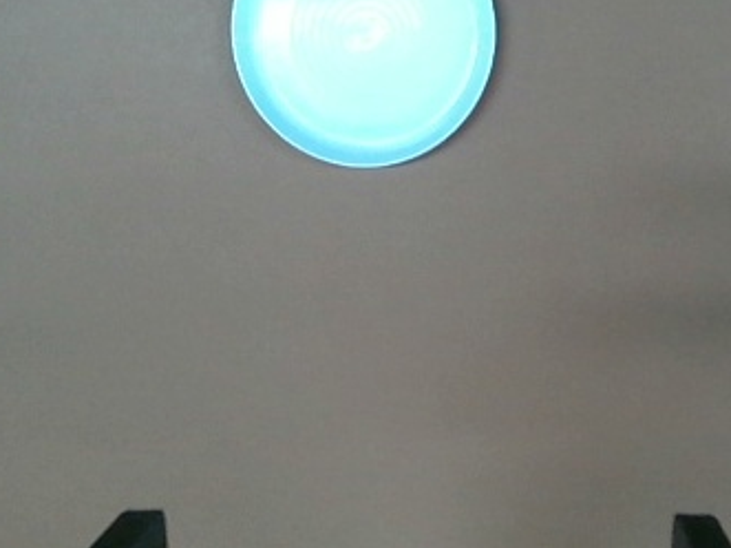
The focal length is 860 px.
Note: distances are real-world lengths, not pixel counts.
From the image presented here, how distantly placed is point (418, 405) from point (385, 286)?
0.322ft

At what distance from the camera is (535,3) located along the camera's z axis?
58.6 cm

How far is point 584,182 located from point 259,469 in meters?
0.342

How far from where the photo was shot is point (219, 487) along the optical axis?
28.09 inches

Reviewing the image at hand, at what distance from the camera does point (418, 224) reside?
637 millimetres

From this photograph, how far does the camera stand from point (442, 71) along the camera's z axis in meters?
0.600

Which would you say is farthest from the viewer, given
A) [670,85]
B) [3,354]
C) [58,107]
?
[3,354]

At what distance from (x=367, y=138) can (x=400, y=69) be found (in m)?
0.055

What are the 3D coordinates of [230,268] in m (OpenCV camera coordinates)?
(-0.100, -0.005, 0.669)

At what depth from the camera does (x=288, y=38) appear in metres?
0.612

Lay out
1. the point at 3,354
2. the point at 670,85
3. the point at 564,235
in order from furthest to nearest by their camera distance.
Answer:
the point at 3,354 → the point at 564,235 → the point at 670,85

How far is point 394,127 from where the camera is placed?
61.8cm

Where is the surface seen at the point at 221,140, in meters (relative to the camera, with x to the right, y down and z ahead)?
(-0.104, -0.099, 0.647)

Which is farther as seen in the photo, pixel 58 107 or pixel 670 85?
pixel 58 107

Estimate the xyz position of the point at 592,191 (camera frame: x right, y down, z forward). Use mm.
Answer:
(166, -61, 610)

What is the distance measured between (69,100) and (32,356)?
0.205 metres

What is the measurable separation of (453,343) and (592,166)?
0.170 m

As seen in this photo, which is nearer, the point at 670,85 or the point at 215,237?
the point at 670,85

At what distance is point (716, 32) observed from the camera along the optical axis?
57.0 cm

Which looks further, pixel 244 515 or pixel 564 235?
pixel 244 515

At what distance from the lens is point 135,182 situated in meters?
0.665

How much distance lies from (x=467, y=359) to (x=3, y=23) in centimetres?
42.3

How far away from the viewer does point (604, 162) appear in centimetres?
60.4
